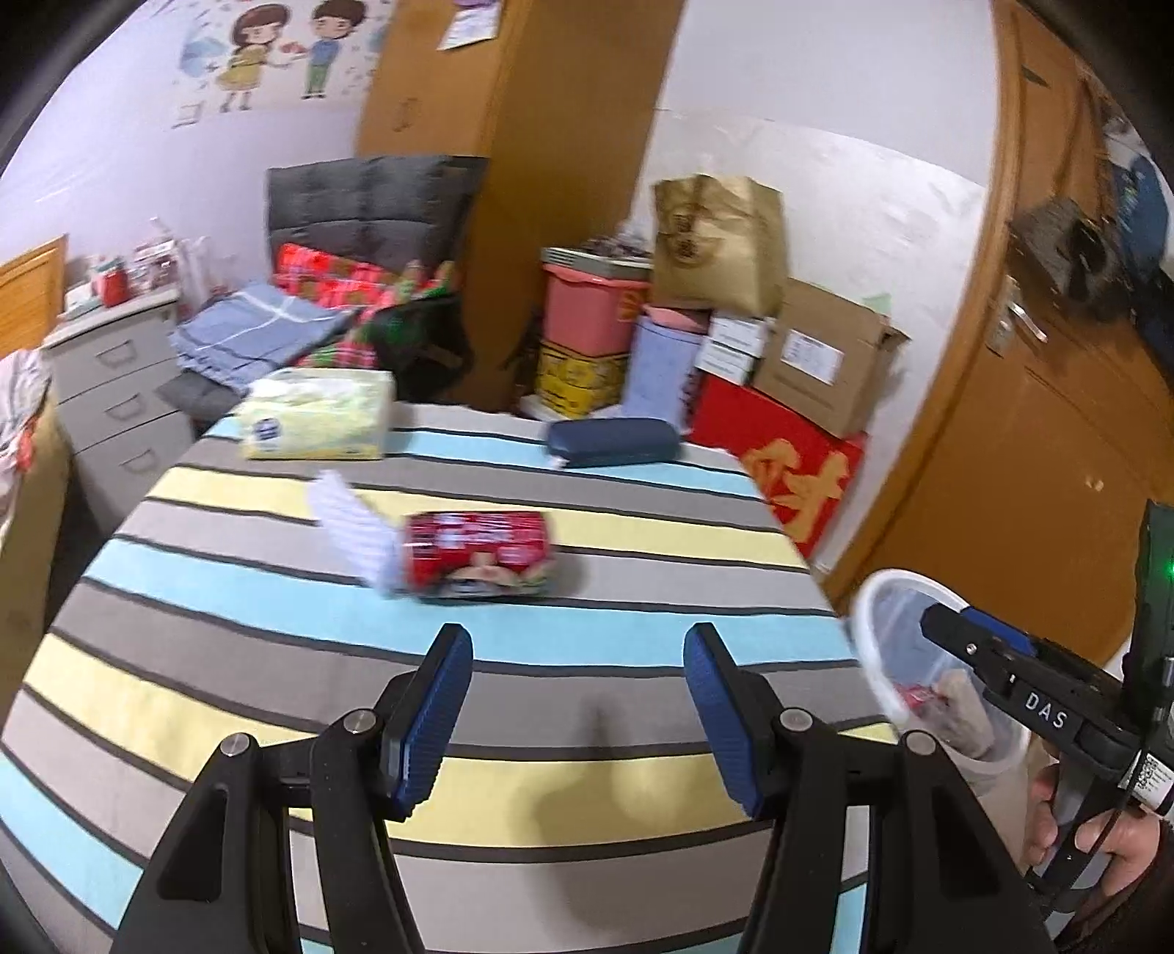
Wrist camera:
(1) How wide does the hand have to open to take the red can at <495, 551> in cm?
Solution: 4.7 centimetres
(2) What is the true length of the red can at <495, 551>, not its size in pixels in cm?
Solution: 8.1 centimetres
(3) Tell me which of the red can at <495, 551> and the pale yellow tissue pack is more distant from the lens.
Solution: The pale yellow tissue pack
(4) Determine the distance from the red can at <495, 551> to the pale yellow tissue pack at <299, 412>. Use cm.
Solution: 22.0 centimetres
